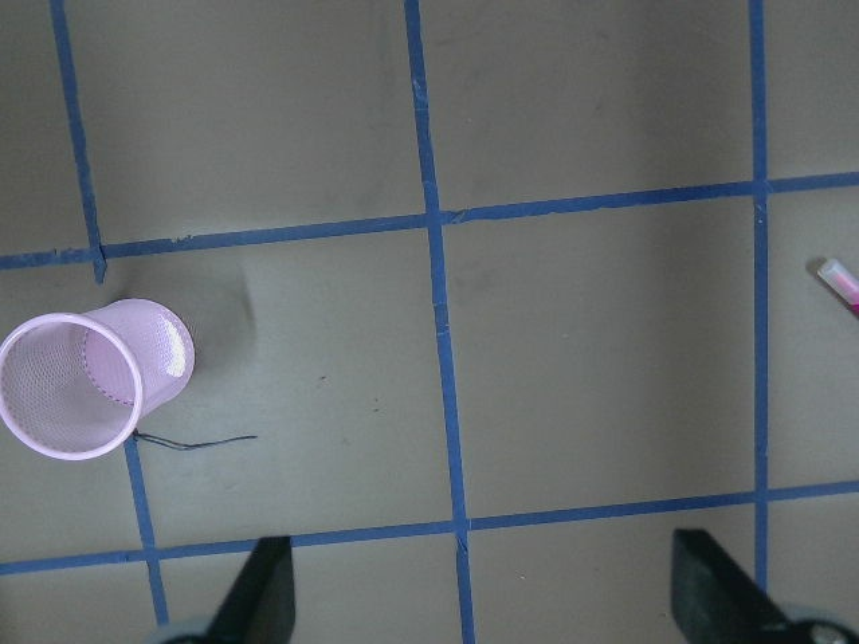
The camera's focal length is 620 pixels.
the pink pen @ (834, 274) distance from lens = 45.9 cm
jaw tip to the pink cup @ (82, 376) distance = 38.6 cm
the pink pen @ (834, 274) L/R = Right
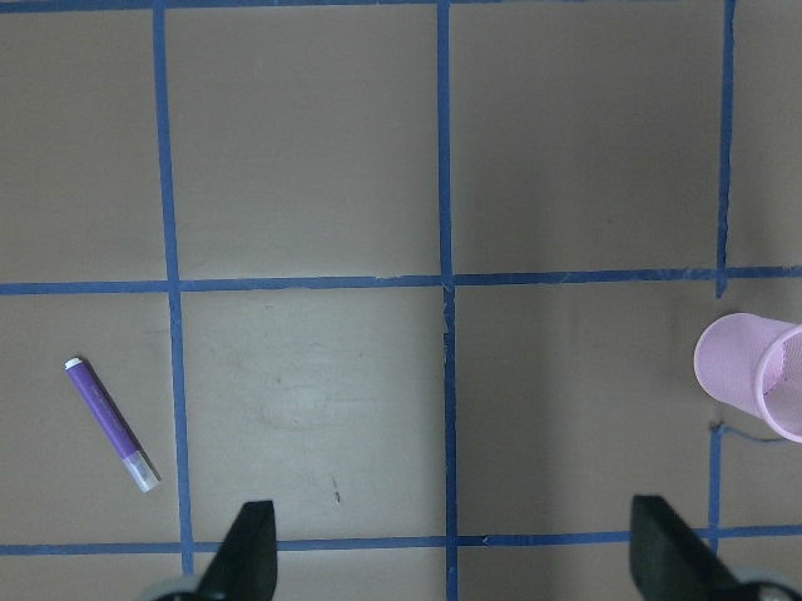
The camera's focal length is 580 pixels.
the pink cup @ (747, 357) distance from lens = 43.8 cm
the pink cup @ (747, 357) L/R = Right
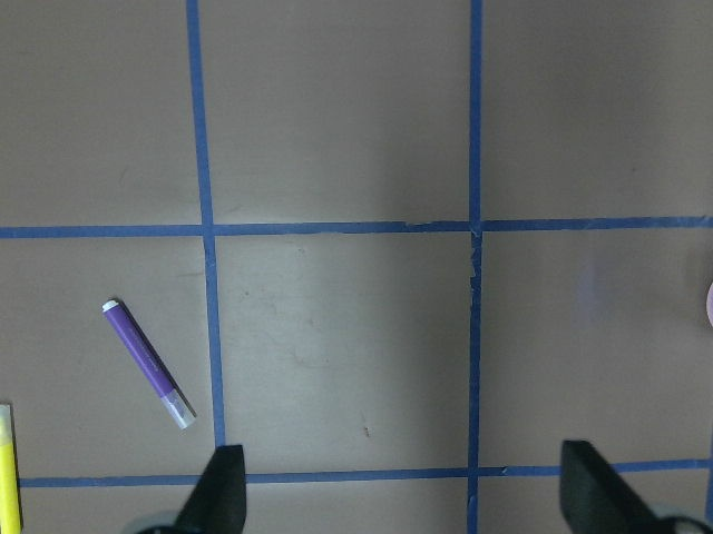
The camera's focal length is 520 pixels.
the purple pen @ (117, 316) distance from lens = 46.2 cm
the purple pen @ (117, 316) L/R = Left
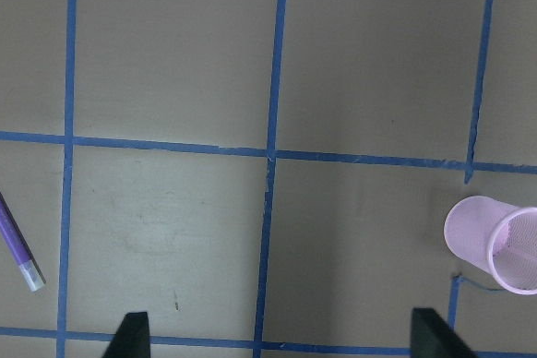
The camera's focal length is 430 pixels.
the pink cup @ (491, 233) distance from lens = 42.7 cm
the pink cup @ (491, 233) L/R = Right
